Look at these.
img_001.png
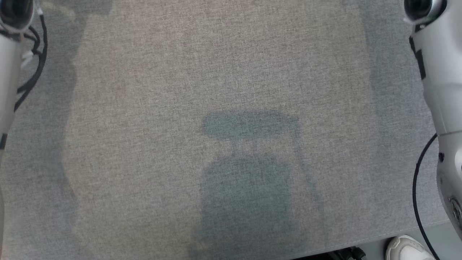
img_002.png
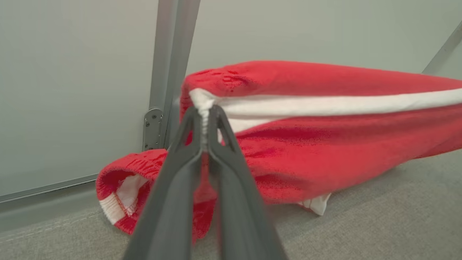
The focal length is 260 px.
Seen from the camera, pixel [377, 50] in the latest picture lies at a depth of 63.8 cm.
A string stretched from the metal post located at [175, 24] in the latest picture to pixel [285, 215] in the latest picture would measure 28.5 cm.
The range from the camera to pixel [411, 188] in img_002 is 32.1 cm.
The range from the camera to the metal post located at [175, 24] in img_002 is 35.2 cm.
